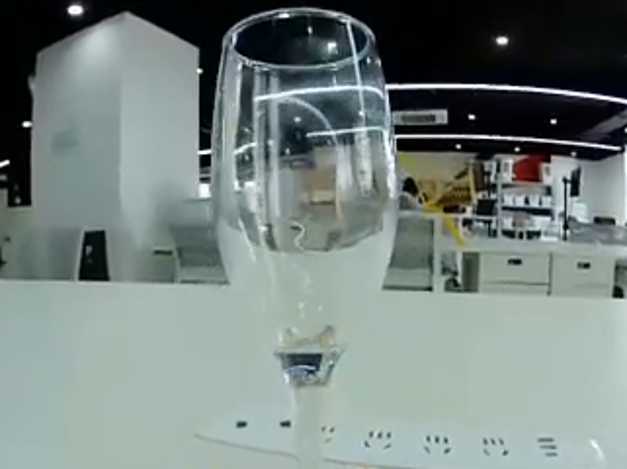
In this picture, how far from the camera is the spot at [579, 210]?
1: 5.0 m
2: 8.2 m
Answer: 1
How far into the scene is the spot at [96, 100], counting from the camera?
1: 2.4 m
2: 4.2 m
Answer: 1
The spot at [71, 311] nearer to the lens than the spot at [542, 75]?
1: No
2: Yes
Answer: 2
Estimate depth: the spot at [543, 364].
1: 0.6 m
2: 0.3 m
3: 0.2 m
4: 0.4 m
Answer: 4
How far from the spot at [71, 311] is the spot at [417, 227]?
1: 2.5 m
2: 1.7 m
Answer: 2
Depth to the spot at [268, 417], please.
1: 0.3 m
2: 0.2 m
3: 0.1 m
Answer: 1
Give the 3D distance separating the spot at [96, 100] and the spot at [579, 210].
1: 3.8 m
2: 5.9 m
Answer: 2
